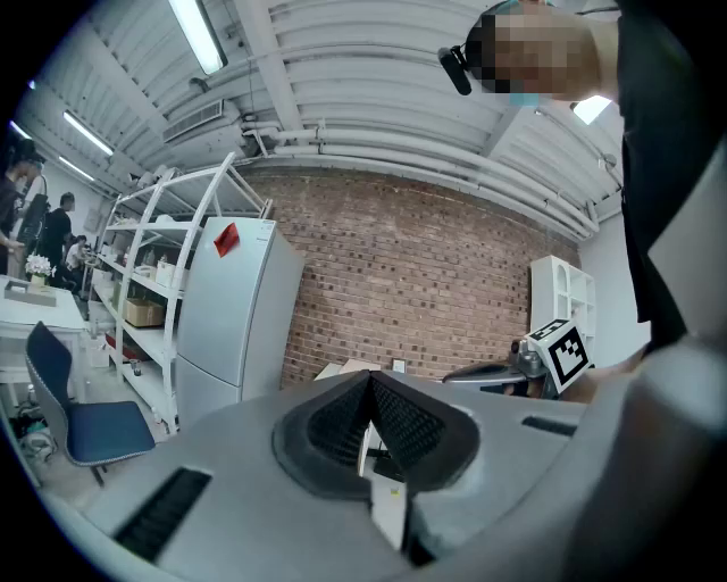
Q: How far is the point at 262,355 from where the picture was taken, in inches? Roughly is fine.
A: Depth: 35 inches.
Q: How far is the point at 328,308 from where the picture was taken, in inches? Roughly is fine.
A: Depth: 52 inches.
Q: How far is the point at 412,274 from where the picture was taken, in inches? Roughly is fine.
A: Depth: 54 inches.
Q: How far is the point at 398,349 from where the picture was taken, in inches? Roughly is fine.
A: Depth: 50 inches.
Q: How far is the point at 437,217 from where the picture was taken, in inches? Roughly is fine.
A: Depth: 57 inches.
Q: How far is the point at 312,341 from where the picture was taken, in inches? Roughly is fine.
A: Depth: 50 inches.
